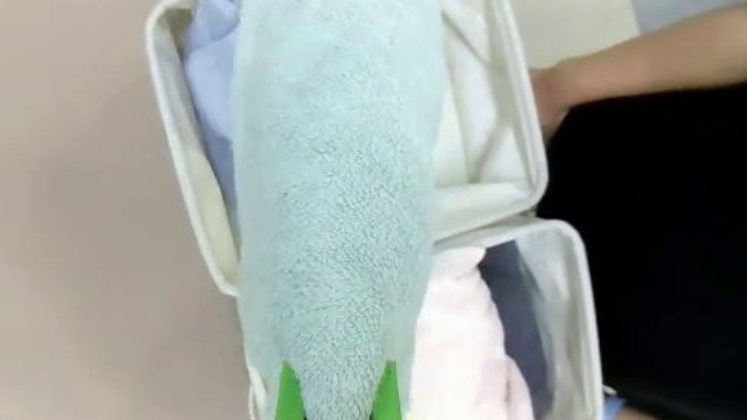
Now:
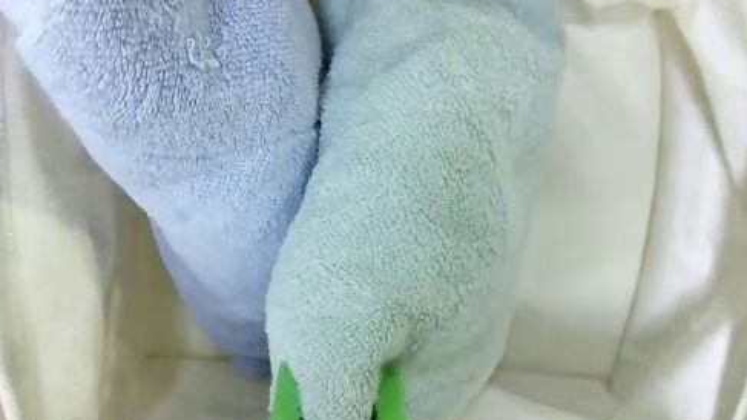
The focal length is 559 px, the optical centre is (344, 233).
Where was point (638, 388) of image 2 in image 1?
[484, 177]
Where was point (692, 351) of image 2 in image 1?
[500, 146]
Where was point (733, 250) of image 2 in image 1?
[499, 93]
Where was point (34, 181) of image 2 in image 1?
[189, 132]
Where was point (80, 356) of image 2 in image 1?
[220, 220]
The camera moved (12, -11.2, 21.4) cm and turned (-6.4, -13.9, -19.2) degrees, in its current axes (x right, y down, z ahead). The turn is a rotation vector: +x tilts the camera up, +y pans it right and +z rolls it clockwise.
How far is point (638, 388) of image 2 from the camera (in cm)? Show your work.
In image 1: (484, 177)
Lens distortion: too large to triangulate
Depth ≈ 23.0 cm
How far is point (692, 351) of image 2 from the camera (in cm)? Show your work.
In image 1: (500, 146)
Lens distortion: too large to triangulate
Depth ≈ 21.1 cm
